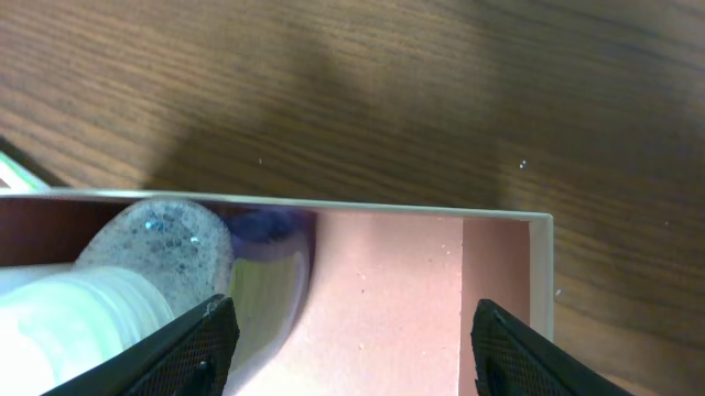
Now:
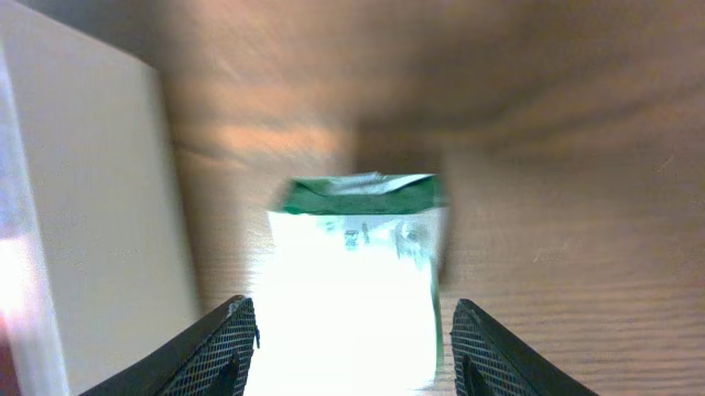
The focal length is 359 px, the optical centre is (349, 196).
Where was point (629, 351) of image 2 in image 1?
out of view
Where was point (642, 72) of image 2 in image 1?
out of view
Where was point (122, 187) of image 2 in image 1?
out of view
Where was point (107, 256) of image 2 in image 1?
out of view
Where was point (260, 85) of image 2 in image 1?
[578, 312]
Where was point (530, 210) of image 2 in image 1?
out of view
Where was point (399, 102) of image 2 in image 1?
out of view
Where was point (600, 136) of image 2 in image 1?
out of view
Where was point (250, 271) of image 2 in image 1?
out of view
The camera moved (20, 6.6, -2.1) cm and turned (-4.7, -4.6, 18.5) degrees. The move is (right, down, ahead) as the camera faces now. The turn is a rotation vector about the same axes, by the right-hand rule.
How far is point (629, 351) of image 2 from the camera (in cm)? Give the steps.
Match in image 1: out of view, so can't triangulate
Depth by eye ~ 18.6 cm
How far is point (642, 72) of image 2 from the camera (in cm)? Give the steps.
Match in image 1: out of view, so can't triangulate
Depth by eye ~ 18.0 cm
